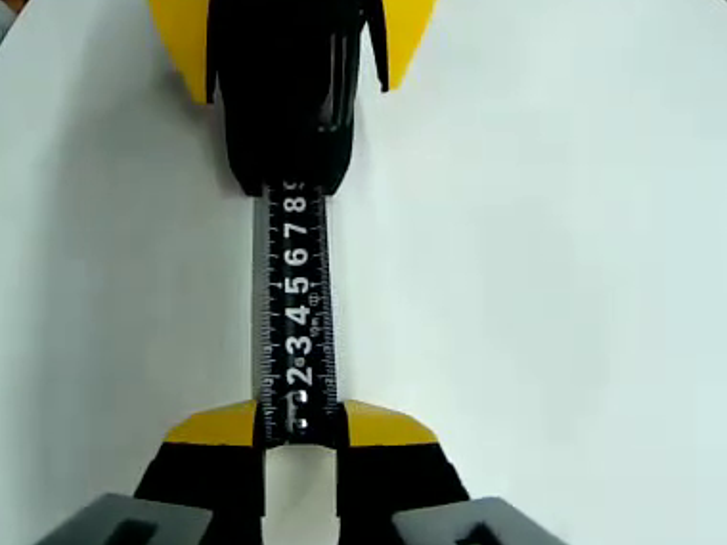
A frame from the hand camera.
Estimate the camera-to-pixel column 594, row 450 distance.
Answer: 0.140m
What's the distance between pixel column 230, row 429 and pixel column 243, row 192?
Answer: 0.089m
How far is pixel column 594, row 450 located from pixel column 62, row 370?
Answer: 0.214m
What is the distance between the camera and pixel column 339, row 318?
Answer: 0.142m
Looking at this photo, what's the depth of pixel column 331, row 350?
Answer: 0.125m
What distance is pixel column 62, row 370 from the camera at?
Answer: 0.119m
